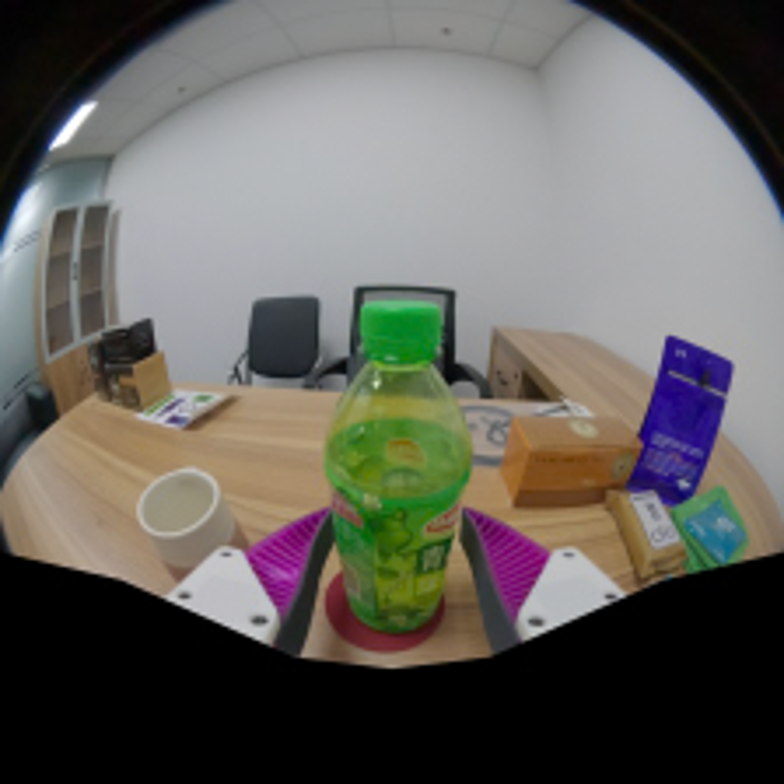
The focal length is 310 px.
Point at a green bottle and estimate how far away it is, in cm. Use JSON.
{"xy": [397, 491], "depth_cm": 10.1}
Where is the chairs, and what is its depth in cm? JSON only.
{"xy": [281, 341], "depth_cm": 133.2}
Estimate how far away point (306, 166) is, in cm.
125.0
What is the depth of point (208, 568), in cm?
7.3
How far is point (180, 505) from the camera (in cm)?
19.4
